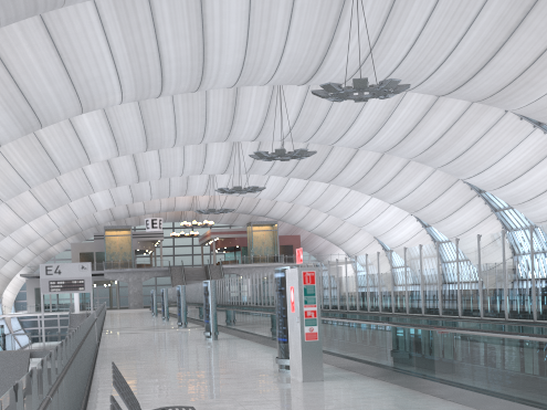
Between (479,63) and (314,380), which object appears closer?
(314,380)

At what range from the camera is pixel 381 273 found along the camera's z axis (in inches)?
821

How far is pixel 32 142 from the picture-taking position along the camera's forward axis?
59.4 metres

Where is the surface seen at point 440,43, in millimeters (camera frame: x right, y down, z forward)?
(7635, -7339, 45598)

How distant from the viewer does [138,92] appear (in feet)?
155

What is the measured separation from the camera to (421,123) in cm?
6426

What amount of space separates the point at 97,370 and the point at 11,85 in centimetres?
2510

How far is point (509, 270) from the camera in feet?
46.6

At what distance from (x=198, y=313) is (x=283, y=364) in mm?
30560

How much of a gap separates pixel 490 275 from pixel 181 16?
2909 cm

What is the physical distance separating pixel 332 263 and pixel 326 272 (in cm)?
73

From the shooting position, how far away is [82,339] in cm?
1377

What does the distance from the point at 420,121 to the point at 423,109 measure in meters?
1.09

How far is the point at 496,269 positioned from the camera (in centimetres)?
1469

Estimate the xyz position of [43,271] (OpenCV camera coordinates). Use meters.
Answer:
(-7.07, 2.04, 30.07)

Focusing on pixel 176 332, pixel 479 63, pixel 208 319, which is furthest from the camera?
pixel 479 63

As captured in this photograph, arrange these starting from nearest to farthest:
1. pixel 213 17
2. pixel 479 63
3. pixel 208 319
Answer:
1. pixel 208 319
2. pixel 213 17
3. pixel 479 63

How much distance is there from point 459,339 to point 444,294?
5.03 m

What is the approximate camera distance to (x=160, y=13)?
135 ft

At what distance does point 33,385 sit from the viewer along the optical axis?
5.79 meters

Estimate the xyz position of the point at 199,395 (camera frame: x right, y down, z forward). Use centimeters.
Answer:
(-108, 276, 1406)

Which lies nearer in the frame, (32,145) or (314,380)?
(314,380)

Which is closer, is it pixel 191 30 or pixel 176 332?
pixel 176 332
